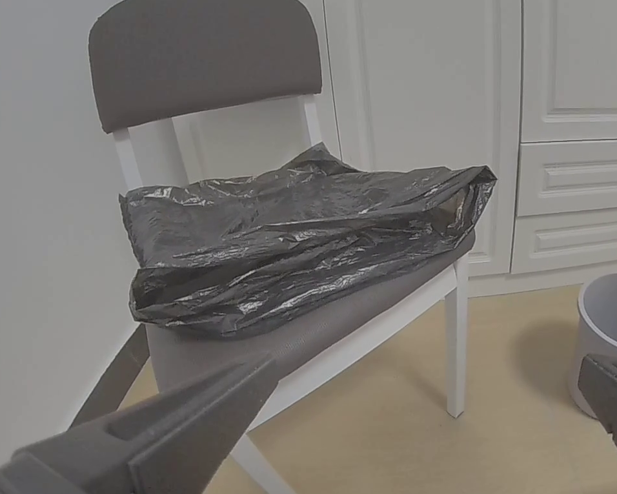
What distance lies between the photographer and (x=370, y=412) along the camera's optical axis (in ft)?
2.193

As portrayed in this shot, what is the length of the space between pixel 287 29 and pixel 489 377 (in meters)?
0.808

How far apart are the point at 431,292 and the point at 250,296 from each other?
0.222 meters

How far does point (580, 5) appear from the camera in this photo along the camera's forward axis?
0.403m

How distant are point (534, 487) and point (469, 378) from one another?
27.2 centimetres

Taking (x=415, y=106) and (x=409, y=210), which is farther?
(x=415, y=106)

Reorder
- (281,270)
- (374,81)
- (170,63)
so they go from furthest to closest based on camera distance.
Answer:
(374,81) → (170,63) → (281,270)

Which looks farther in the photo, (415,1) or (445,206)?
(415,1)

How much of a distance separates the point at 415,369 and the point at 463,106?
0.593 meters

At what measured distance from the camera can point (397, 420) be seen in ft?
2.083

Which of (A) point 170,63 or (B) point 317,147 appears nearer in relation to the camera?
(A) point 170,63

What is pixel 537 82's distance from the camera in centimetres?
51.8

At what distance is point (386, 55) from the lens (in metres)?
0.581

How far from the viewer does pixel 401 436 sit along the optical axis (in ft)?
1.980

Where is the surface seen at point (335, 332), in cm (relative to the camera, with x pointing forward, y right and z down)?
(30.4, 2.2, 7.6)

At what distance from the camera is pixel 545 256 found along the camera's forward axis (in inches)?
28.65

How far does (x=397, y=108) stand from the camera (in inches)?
24.92

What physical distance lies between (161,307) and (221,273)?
55 millimetres

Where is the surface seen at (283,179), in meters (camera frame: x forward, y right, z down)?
(0.594, -0.046, -0.115)

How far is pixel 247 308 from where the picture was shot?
0.975 feet

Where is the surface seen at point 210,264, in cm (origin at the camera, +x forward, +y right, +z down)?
(27.3, -7.7, 1.4)

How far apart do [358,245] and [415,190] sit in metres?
0.093

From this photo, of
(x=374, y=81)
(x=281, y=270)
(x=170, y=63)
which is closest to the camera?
(x=281, y=270)
